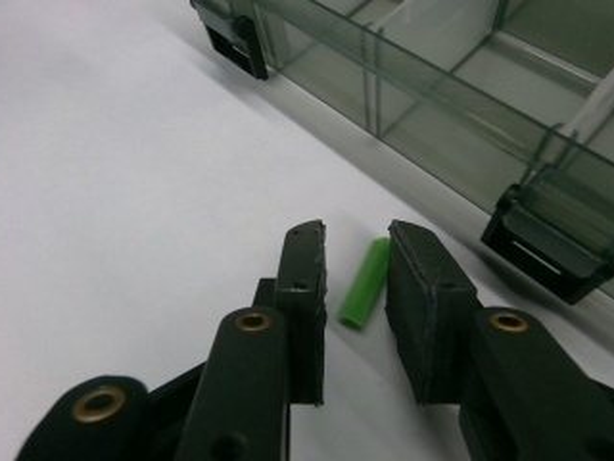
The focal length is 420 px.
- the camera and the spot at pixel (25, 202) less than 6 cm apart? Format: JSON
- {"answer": false}
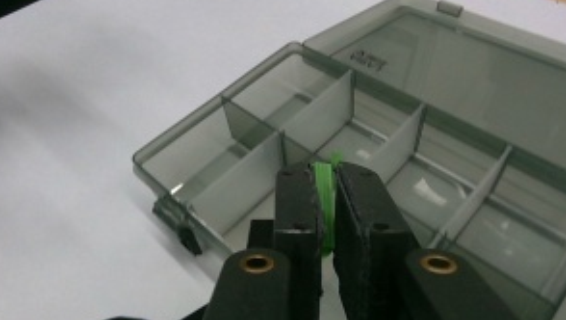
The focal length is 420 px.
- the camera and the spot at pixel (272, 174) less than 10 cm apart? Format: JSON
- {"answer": false}
